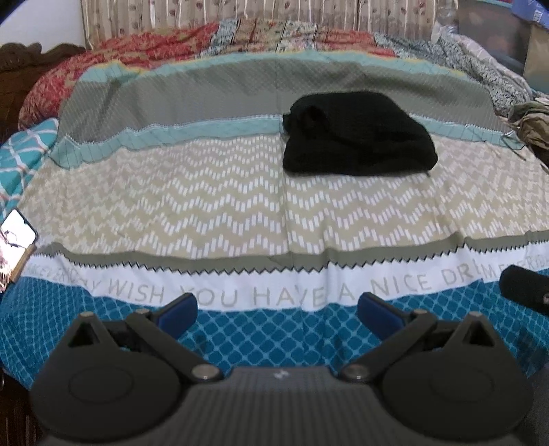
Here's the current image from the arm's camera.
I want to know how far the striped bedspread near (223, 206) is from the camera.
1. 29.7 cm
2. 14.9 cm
1. 29.7 cm
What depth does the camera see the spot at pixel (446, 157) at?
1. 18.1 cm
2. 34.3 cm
2. 34.3 cm
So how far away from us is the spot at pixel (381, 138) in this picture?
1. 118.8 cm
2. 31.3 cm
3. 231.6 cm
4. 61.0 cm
2. 31.3 cm
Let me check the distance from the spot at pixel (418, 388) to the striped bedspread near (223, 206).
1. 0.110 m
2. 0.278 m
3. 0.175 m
2. 0.278 m
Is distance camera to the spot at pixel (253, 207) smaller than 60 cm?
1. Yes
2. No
1. Yes
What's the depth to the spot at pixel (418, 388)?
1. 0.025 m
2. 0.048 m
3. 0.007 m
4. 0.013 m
2. 0.048 m
